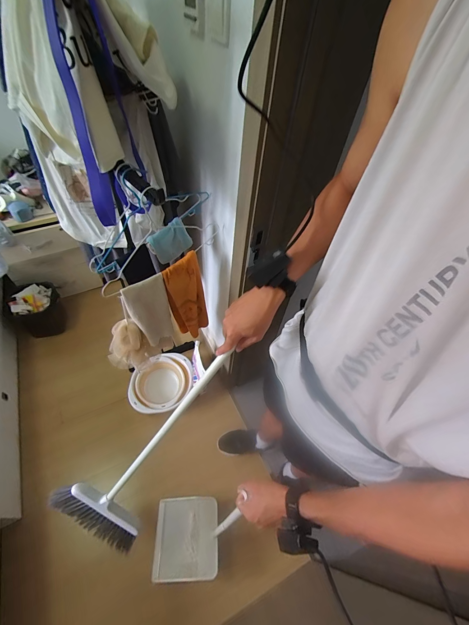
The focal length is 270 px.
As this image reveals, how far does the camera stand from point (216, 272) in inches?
39.93

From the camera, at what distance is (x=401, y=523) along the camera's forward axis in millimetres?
331

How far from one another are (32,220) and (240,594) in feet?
5.932

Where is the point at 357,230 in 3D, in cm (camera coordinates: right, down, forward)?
(13.9, -9.4, 31.6)

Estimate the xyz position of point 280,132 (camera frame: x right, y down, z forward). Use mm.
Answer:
(83, -333, 503)

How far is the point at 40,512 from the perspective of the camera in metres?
1.049

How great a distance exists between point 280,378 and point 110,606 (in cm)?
117.5

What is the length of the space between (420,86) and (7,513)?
1.585 m

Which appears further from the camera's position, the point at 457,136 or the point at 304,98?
the point at 304,98

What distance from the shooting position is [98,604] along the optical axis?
99.5 cm

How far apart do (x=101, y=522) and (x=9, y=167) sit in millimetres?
1654

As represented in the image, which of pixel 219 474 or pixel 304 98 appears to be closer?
pixel 304 98

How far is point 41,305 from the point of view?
4.584 feet

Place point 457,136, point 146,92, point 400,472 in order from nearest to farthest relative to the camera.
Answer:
point 457,136 → point 400,472 → point 146,92

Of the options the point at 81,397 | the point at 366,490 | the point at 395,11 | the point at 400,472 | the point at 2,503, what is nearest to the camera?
the point at 395,11

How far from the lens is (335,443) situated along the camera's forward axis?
50.7 cm

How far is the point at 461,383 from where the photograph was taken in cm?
23.9

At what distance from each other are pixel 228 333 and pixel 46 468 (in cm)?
118.3

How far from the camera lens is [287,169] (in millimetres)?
570

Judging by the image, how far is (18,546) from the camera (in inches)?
38.16

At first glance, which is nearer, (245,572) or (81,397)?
(245,572)

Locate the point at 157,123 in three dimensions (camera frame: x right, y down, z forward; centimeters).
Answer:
(-20.4, -49.6, 70.2)

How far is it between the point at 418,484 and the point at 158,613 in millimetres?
1178
